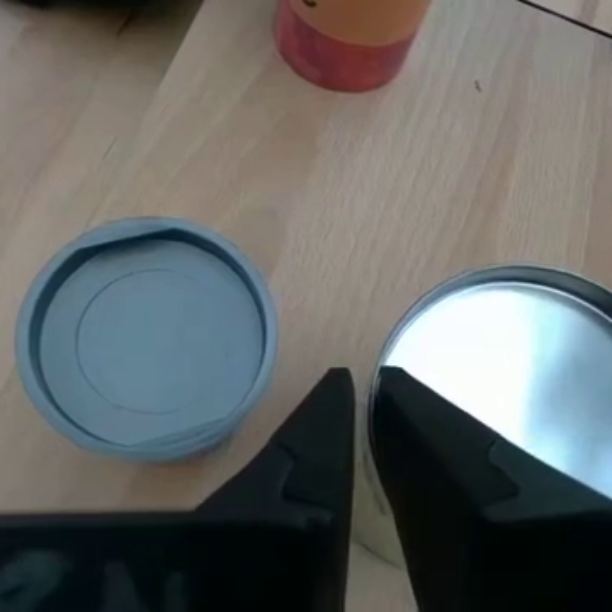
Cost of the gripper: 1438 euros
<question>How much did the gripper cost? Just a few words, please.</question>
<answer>1438 euros</answer>
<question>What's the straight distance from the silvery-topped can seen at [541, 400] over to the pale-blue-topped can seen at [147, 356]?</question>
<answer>Roughly 9.7 centimeters in a straight line.</answer>
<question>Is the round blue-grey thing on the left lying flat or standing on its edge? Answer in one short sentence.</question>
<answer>It is lying flat on the wooden surface.</answer>
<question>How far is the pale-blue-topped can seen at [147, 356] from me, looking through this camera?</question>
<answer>Depth: 14.5 centimeters.</answer>
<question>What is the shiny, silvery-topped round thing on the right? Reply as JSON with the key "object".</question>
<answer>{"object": "can"}</answer>
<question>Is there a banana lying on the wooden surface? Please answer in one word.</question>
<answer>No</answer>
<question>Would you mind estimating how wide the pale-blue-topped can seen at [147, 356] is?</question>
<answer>I'd say 6.3 centimeters.</answer>
